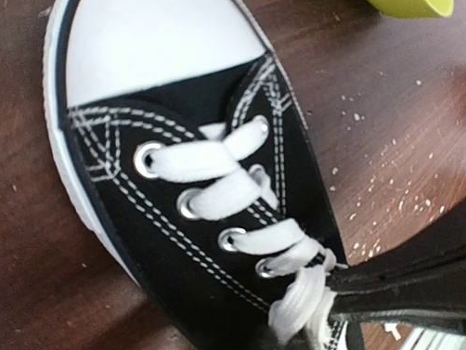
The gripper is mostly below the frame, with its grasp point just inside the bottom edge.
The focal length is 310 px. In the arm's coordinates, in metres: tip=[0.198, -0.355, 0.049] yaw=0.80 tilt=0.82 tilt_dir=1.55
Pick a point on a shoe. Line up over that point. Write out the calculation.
Shoe: at (183, 155)
Spot straight below the gripper: (221, 306)
Gap right in the picture ~ -0.034 m
Gap up in the picture ~ 0.056 m
Picture right, in the arm's axes = (cos(yaw), sin(yaw)) = (cos(0.80), sin(0.80)) = (0.697, 0.717)
Picture up, in the arm's axes = (-sin(yaw), cos(yaw)) = (-0.717, 0.697)
Move = gap right * picture right + gap up * picture up = -0.034 * (0.697, 0.717) + 0.056 * (-0.717, 0.697) = (-0.064, 0.015) m
New position = tip + move = (0.198, -0.355) + (-0.064, 0.015) = (0.134, -0.340) m
Distance to move = sqrt((-0.064)**2 + 0.015**2) = 0.066 m
Lined up before moving (within 0.02 m)? 0.066 >= 0.02, so no
